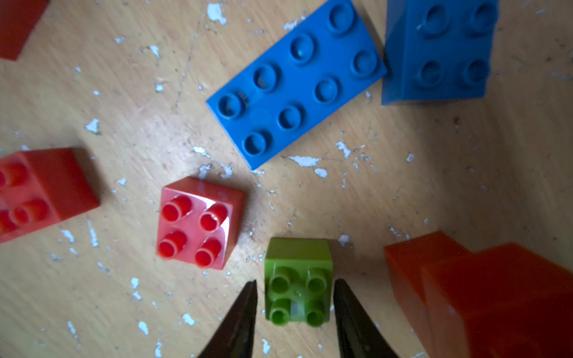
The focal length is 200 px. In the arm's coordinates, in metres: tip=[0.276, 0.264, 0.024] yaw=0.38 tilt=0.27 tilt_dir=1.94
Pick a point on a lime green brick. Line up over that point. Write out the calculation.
Lime green brick: at (298, 295)
Spot straight below the gripper: (290, 292)
Error right in the image ~ 0.003 m
Error up in the image ~ 0.002 m
Image right, in the arm's axes = (cos(yaw), sin(yaw)) = (cos(0.38), sin(0.38)) = (0.929, 0.371)
Image up, in the arm's axes = (-sin(yaw), cos(yaw)) = (-0.371, 0.929)
Move = error right * image right + error up * image up = 0.003 * (0.929, 0.371) + 0.002 * (-0.371, 0.929) = (0.002, 0.003) m
Target = tip + move = (0.276, 0.264) + (0.002, 0.003) = (0.278, 0.267) m
Distance to move = sqrt(0.002**2 + 0.003**2) = 0.004 m
Lined up before moving (within 0.02 m)? 0.004 < 0.02, so yes
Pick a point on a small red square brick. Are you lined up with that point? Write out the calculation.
Small red square brick: at (198, 223)
Spot straight below the gripper: (290, 292)
Error right in the image ~ -0.038 m
Error up in the image ~ 0.035 m
Image right, in the arm's axes = (cos(yaw), sin(yaw)) = (cos(0.38), sin(0.38)) = (0.929, 0.371)
Image up, in the arm's axes = (-sin(yaw), cos(yaw)) = (-0.371, 0.929)
Move = error right * image right + error up * image up = -0.038 * (0.929, 0.371) + 0.035 * (-0.371, 0.929) = (-0.048, 0.018) m
Target = tip + move = (0.276, 0.264) + (-0.048, 0.018) = (0.228, 0.282) m
Distance to move = sqrt((-0.048)**2 + 0.018**2) = 0.051 m
Lined up (within 0.02 m)? 0.051 >= 0.02, so no
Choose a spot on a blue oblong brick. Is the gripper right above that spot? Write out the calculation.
Blue oblong brick: at (295, 83)
Spot straight below the gripper: (290, 292)
Error right in the image ~ 0.001 m
Error up in the image ~ 0.086 m
Image right, in the arm's axes = (cos(yaw), sin(yaw)) = (cos(0.38), sin(0.38)) = (0.929, 0.371)
Image up, in the arm's axes = (-sin(yaw), cos(yaw)) = (-0.371, 0.929)
Move = error right * image right + error up * image up = 0.001 * (0.929, 0.371) + 0.086 * (-0.371, 0.929) = (-0.031, 0.080) m
Target = tip + move = (0.276, 0.264) + (-0.031, 0.080) = (0.245, 0.344) m
Distance to move = sqrt((-0.031)**2 + 0.080**2) = 0.086 m
Lined up (within 0.02 m)? 0.086 >= 0.02, so no
